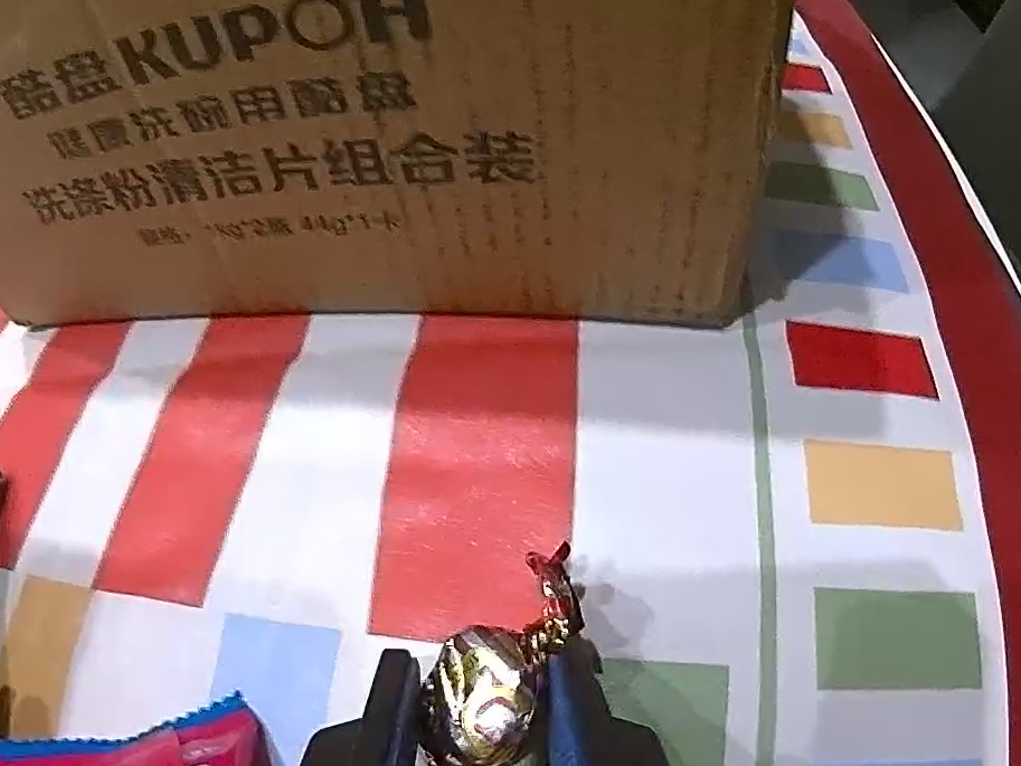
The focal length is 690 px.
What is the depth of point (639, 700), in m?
0.12
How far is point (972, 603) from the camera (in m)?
0.12
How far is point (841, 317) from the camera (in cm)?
16.2
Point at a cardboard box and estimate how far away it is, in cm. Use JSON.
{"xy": [301, 8], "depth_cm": 9.6}
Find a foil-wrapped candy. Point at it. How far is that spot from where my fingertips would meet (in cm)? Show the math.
Where the fingertips would meet: at (487, 673), depth ≈ 12.9 cm
Foil-wrapped candy: at (487, 679), depth ≈ 11.5 cm
Forward = object depth − fingertip depth = 11.5 − 12.9 = -1.4 cm
Right of the fingertips ≈ 0.0 cm
Down from the fingertips ≈ -0.3 cm
Total distance = √(forward² + right² + down²) = √((-1.4)² + 0.0² + (-0.3)²) = 1.4 cm
